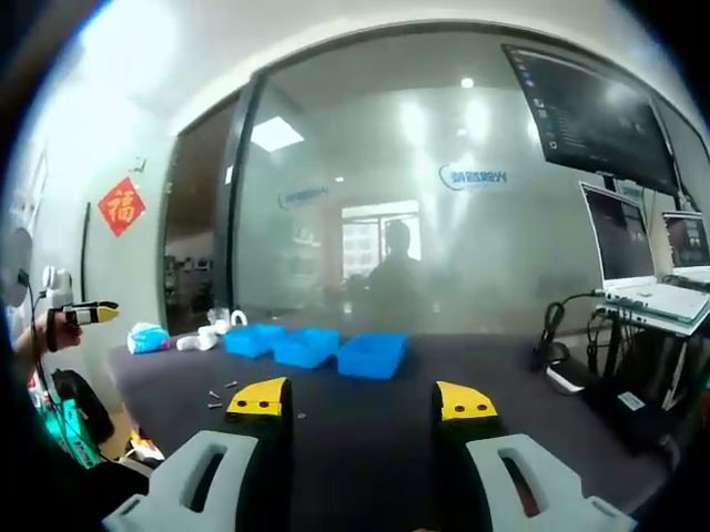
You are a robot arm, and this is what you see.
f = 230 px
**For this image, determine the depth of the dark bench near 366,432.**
25.6 cm

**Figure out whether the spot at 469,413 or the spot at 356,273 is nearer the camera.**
The spot at 469,413

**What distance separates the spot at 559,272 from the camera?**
60.7 cm

